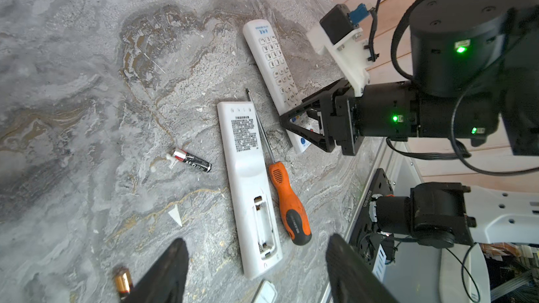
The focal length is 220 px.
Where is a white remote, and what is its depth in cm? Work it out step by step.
Location: (255, 220)
Endpoints: (230, 191), (269, 185)
Size in pixels = sqrt((269 - 230)**2 + (191 - 185)**2) = 39 px
Physical size ~ 4.7 cm
Distance = focal length * physical size / size in pixels = 220 * 4.7 / 39 = 26.5 cm
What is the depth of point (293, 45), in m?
0.393
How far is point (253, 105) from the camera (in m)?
0.279
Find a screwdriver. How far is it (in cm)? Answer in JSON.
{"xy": [290, 206], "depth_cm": 27.5}
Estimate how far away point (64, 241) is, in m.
0.159
